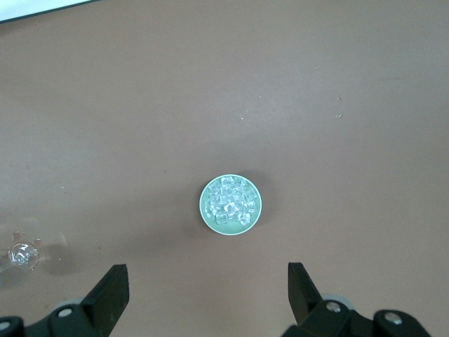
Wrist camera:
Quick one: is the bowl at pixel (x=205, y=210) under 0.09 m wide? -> No.
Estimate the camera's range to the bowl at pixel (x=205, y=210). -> 23.6 in.
